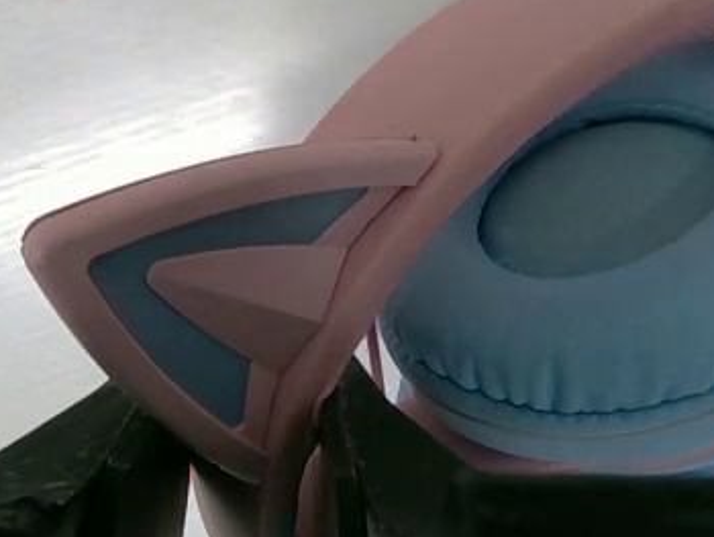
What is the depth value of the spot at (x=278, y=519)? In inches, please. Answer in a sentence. The distance from the camera to the spot at (x=278, y=519) is 4.7 inches.
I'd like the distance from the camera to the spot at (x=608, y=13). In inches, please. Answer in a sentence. Judging by eye, the spot at (x=608, y=13) is 4.4 inches from the camera.
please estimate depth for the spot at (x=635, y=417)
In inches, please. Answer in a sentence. Measured from the camera, the spot at (x=635, y=417) is 4.7 inches away.
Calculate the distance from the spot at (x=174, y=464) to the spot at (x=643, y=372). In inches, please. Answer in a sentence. A straight line from the spot at (x=174, y=464) to the spot at (x=643, y=372) would be 2.7 inches long.
